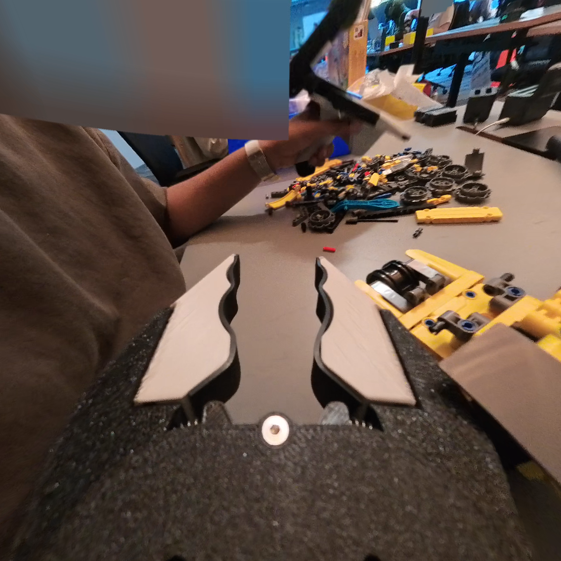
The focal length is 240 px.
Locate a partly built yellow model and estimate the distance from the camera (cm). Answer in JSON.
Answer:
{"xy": [455, 303], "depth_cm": 13.3}

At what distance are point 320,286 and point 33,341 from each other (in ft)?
0.67

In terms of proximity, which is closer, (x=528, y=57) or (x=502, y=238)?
(x=502, y=238)

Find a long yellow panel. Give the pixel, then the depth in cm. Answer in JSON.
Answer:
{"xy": [458, 215], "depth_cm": 29.6}

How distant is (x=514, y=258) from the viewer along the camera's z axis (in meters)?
0.24

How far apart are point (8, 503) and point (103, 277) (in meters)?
0.17

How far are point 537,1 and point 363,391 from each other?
216.70 inches

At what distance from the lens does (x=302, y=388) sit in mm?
189

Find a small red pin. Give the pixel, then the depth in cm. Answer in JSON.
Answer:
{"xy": [328, 249], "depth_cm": 30.4}

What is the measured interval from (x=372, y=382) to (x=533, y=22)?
2.59 metres

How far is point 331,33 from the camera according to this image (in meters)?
0.27

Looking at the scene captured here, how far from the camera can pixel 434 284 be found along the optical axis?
141 millimetres

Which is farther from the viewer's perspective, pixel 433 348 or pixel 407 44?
pixel 407 44

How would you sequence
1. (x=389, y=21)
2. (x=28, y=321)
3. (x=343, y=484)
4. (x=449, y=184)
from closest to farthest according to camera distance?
(x=343, y=484), (x=28, y=321), (x=449, y=184), (x=389, y=21)

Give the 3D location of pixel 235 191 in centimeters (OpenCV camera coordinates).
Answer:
(-7.5, -14.9, 39.4)

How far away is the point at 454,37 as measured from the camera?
1963mm

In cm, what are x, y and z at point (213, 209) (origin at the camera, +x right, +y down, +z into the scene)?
(-11.5, -12.3, 40.5)

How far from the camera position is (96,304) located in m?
0.21

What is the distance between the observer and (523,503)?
12.5 centimetres

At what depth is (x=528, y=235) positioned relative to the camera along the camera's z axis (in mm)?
261
